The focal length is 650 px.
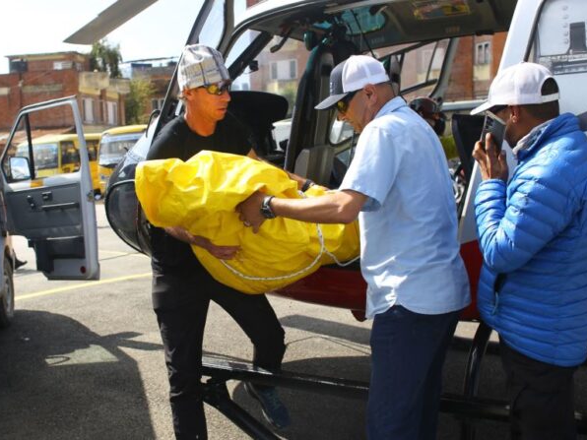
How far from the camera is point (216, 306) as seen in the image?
6.51 m

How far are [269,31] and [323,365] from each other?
242 cm

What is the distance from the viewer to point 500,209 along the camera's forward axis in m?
2.40

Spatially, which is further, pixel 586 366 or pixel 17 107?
pixel 17 107

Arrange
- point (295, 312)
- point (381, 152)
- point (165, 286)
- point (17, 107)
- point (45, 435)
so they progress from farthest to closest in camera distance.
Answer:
point (17, 107) → point (295, 312) → point (45, 435) → point (165, 286) → point (381, 152)

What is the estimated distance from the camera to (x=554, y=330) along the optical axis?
2.28 m

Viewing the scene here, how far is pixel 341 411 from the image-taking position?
4086mm

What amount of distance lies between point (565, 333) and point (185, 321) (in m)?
1.68

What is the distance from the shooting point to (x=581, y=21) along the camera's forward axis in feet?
9.55

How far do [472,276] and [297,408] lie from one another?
156cm

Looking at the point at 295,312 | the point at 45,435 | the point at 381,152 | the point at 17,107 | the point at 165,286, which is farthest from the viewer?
the point at 17,107

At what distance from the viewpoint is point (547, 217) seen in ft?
7.12

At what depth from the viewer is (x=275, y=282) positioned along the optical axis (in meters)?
3.06

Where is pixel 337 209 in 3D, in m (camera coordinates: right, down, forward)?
(0.15, -0.04, 2.28)

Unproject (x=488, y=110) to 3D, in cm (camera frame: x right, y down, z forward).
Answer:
(73, -41, 248)

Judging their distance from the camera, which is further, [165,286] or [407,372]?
[165,286]

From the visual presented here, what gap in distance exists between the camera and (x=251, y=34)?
13.7 feet

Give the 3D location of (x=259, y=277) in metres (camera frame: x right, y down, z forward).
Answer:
(-0.16, 0.26, 3.01)

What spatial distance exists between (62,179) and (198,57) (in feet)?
8.79

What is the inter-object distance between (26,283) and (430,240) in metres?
6.81

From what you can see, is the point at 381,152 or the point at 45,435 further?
the point at 45,435

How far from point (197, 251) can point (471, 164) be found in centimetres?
139

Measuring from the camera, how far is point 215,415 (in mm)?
3990
